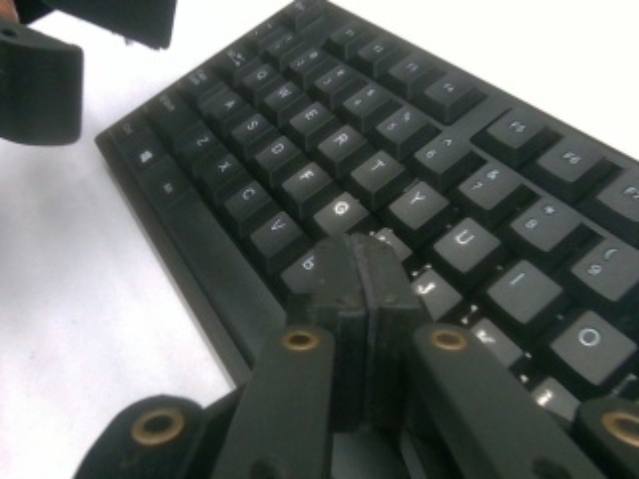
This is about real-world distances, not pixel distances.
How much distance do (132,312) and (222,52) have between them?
0.124 m

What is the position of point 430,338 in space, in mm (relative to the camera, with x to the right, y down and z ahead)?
(17, 15, 67)

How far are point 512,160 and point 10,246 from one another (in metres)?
0.209

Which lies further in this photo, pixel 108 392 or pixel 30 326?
pixel 30 326

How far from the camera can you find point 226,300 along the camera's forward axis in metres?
0.132

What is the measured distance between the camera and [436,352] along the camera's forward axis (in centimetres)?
6.4

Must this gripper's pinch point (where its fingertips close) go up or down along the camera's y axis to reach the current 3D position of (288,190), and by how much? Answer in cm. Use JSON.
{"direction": "up", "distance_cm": 2.3}

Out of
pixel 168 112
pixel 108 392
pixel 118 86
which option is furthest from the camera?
pixel 118 86

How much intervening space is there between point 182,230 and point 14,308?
0.278 feet

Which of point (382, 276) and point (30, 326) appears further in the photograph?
point (30, 326)

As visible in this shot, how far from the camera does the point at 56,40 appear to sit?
0.085m

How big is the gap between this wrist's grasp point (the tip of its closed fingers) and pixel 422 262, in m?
0.024

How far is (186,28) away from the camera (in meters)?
0.262

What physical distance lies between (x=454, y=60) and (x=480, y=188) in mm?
94

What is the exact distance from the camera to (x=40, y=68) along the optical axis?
0.082 meters

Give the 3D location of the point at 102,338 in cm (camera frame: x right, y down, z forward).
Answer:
(-7.9, 3.6, 15.6)

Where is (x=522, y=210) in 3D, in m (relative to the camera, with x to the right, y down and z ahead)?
(0.057, -0.008, 0.124)

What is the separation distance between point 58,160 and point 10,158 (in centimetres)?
3.4

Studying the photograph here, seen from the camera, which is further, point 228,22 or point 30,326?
point 228,22

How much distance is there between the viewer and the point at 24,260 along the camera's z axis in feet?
0.610

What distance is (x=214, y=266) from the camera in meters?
0.140

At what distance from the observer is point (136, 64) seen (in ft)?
0.823

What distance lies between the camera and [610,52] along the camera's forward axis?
177mm

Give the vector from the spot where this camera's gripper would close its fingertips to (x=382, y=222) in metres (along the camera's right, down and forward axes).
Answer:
(0.013, -0.012, 0.024)

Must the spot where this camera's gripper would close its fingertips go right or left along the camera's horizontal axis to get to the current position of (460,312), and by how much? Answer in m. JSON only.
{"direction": "right", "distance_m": 0.030}

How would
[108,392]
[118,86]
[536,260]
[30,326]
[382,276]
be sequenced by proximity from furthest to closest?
[118,86] > [30,326] > [108,392] > [536,260] > [382,276]
